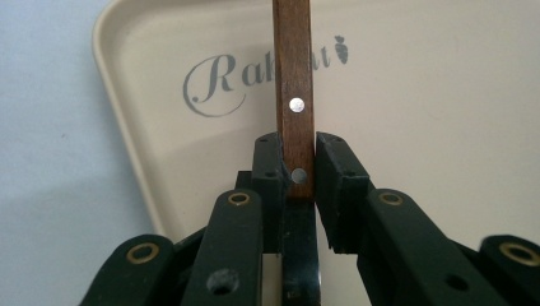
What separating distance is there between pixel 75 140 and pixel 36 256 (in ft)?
0.144

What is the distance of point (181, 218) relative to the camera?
0.365 ft

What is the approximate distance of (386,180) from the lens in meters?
0.143

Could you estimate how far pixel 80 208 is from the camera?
0.103 metres

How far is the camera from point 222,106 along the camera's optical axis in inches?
5.13

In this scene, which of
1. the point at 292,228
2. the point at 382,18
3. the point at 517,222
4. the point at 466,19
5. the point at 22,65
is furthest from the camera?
the point at 466,19

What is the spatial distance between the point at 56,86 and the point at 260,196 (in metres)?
0.105

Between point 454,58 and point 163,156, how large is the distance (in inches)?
7.92

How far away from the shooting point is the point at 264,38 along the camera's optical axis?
15.0 cm

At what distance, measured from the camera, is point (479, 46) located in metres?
0.205

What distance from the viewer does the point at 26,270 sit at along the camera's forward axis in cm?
9.3

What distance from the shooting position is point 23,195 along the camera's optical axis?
0.328 feet

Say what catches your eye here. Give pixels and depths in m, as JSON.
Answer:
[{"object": "wooden handle", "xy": [293, 96], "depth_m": 0.099}]

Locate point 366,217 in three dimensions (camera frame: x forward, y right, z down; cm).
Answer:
(7.3, 2.6, 1.7)

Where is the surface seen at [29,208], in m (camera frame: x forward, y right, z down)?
(0.099, -0.087, 0.020)

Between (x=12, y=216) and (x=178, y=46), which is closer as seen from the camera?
(x=12, y=216)

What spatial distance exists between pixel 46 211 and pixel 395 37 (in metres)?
0.208

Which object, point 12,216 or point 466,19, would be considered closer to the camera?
point 12,216
